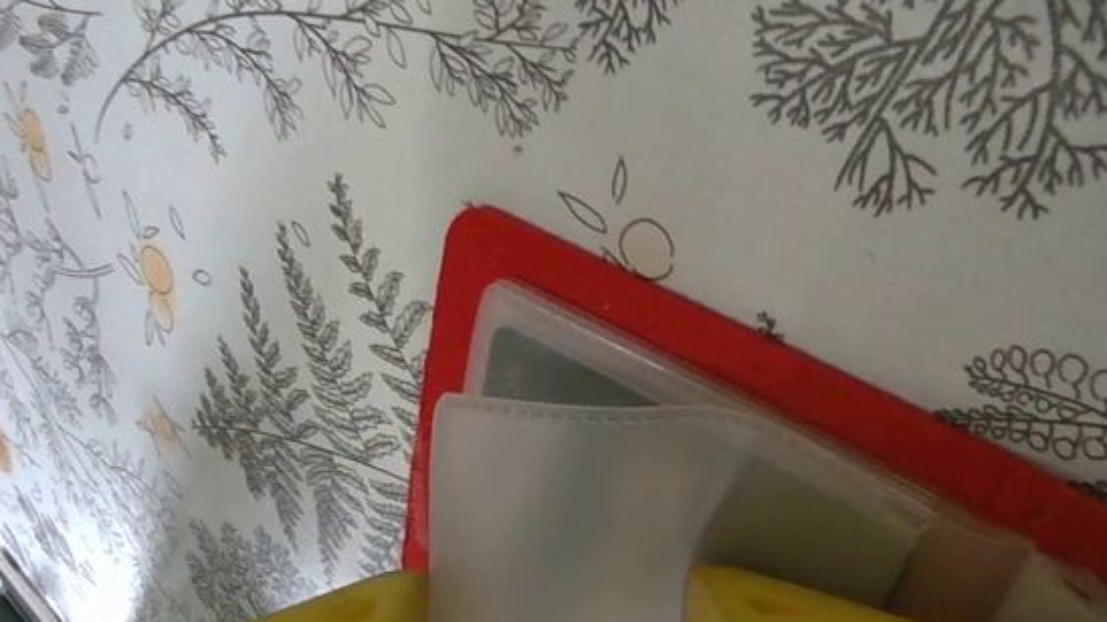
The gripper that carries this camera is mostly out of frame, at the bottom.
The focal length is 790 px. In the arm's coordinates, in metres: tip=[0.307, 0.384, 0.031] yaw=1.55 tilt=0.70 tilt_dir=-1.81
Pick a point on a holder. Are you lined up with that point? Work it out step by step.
Holder: at (508, 255)
Going straight down, the gripper lands at: (618, 558)
Offset right in the image ≈ -0.020 m
Offset up in the image ≈ 0.038 m
Image right, in the arm's axes = (cos(yaw), sin(yaw)) = (cos(1.55), sin(1.55)) = (0.021, 1.000)
Image up, in the arm's axes = (-sin(yaw), cos(yaw)) = (-1.000, 0.021)
Move = offset right × image right + offset up × image up = -0.020 × (0.021, 1.000) + 0.038 × (-1.000, 0.021) = (-0.038, -0.019) m
New position = tip + move = (0.307, 0.384) + (-0.038, -0.019) = (0.269, 0.365) m
Length of the move = √((-0.038)² + (-0.019)²) = 0.042 m
Lined up (within 0.02 m)? 0.042 ≥ 0.02, so no
